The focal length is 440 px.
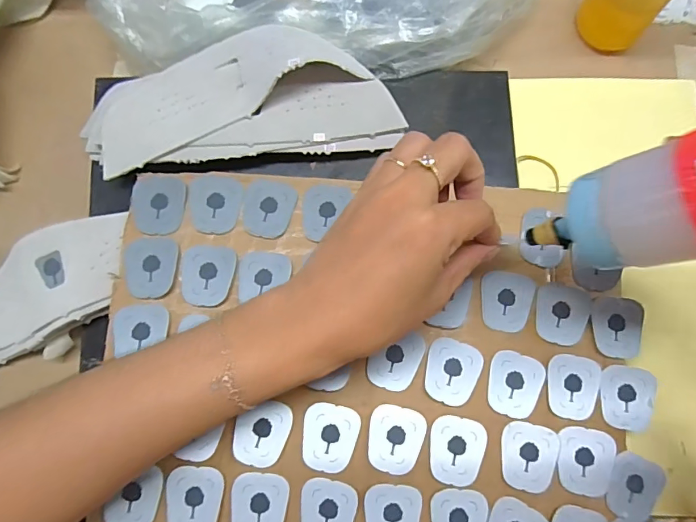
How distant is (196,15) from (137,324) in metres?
0.209

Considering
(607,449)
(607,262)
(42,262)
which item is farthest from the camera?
(42,262)

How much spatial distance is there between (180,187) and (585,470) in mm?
313

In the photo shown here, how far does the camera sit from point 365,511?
0.263m

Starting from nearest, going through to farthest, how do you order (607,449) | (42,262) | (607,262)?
1. (607,262)
2. (607,449)
3. (42,262)

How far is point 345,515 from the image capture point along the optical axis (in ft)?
0.859

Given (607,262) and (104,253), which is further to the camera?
(104,253)

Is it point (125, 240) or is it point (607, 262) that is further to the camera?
point (125, 240)

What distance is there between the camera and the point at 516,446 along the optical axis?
26.7 cm

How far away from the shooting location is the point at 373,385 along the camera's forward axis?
274 millimetres

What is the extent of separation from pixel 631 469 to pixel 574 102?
0.291 m

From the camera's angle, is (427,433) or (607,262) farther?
(427,433)

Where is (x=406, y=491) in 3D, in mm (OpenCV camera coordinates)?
(35, 140, 264)

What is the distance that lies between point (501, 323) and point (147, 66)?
0.303 m

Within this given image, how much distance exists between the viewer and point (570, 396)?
10.68 inches

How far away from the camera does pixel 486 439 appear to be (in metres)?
0.266

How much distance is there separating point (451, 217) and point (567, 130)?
0.261 metres

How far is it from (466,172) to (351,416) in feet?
0.527

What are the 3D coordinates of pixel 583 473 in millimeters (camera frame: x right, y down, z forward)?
(145, 131, 263)

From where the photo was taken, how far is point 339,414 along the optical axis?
10.69 inches

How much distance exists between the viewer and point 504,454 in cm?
26.7

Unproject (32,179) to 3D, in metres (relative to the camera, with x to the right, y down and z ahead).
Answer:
(-0.238, -0.061, 0.342)

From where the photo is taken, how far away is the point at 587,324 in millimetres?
278
